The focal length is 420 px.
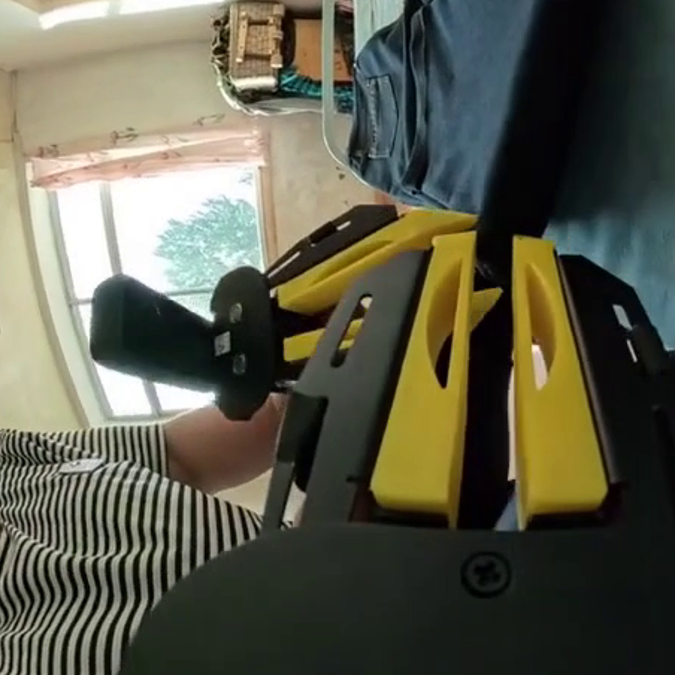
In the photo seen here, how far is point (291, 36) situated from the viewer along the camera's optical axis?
304.4cm

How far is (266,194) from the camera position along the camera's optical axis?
4.530 m

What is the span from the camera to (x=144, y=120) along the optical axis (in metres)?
3.949

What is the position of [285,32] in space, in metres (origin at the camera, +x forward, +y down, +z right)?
(3.010, -2.459, -0.619)

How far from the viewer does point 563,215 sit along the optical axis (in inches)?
11.74

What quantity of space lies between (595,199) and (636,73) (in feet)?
0.326

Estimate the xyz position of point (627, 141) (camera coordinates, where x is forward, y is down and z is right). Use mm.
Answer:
(206, -127, 183)

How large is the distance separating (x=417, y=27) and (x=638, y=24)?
19.29 inches

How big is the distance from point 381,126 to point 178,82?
3.934 metres

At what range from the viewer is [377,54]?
2.607ft

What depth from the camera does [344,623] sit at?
0.051 meters

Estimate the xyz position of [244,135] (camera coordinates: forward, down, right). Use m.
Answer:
(4.123, -2.003, -1.078)

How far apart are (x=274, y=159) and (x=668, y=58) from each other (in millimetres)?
4600

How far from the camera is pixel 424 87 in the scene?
22.45 inches

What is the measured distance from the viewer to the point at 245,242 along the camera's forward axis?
4.958 m

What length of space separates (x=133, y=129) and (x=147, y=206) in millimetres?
908

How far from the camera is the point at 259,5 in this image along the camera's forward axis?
275.4 cm
